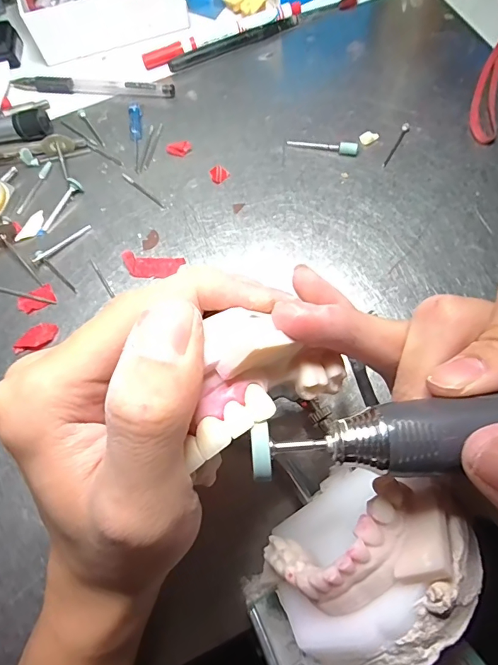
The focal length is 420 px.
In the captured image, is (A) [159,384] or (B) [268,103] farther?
(B) [268,103]

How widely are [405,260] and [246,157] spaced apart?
0.131 m

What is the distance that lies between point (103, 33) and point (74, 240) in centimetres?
19.6

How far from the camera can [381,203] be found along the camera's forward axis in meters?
0.273

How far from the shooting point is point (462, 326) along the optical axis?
125 millimetres

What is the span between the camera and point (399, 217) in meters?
0.268

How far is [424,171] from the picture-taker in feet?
0.922

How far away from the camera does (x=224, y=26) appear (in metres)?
0.339

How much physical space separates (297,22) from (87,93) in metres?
0.181

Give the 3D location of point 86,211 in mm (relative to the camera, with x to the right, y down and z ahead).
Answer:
(-111, -83, 284)

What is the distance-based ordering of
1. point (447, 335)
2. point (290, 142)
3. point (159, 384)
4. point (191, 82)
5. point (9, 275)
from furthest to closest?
point (191, 82)
point (290, 142)
point (9, 275)
point (447, 335)
point (159, 384)

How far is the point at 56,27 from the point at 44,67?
31 mm

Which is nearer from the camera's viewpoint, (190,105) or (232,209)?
(232,209)

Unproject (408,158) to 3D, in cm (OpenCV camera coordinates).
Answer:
(10.9, -11.9, 28.5)

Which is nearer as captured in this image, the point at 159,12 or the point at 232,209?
the point at 232,209

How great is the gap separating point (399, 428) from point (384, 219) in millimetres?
194

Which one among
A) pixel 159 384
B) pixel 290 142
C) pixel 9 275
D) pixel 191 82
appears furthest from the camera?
pixel 191 82

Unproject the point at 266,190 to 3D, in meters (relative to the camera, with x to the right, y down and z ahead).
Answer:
(0.012, -0.096, 0.282)

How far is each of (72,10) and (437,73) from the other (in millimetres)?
287

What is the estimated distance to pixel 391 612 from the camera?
119mm

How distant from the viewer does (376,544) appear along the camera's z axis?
4.84 inches

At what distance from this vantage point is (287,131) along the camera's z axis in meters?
0.300

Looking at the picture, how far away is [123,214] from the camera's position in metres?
0.281
